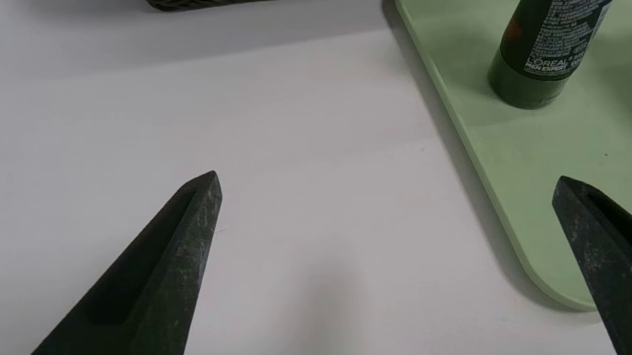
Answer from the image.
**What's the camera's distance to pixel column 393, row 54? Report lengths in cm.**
around 30.9 centimeters

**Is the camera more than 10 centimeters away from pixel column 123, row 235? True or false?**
true

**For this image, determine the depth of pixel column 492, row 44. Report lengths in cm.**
around 31.0 centimeters

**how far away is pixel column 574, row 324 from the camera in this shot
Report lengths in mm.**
around 207 millimeters

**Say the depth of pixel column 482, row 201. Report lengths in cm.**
around 24.6 centimeters

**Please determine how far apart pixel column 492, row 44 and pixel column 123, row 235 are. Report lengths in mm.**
around 264 millimeters

